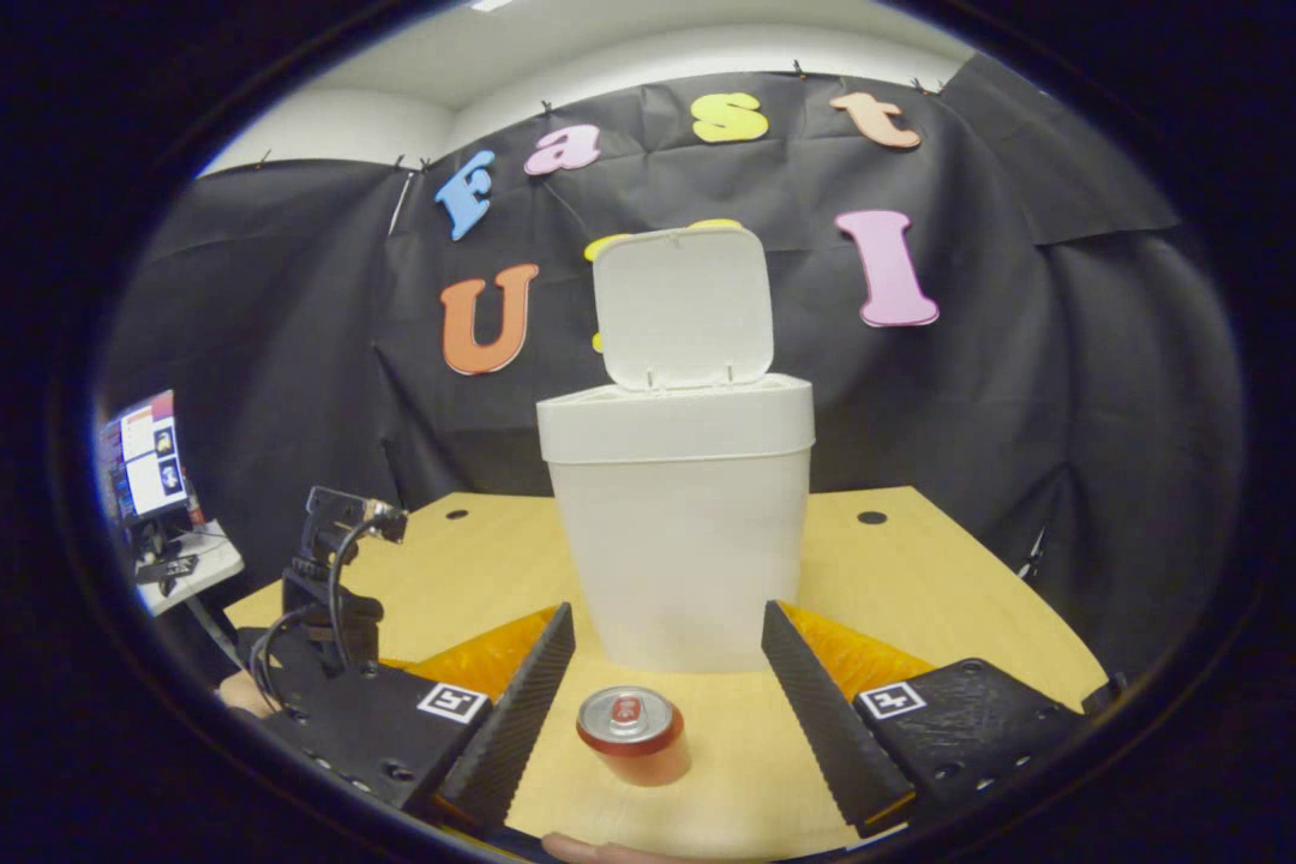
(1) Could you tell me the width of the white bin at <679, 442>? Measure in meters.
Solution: Close to 0.178 m.
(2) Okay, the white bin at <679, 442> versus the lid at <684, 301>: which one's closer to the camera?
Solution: The white bin.
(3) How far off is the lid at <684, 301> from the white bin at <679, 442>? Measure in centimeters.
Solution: Close to 23.5 cm.
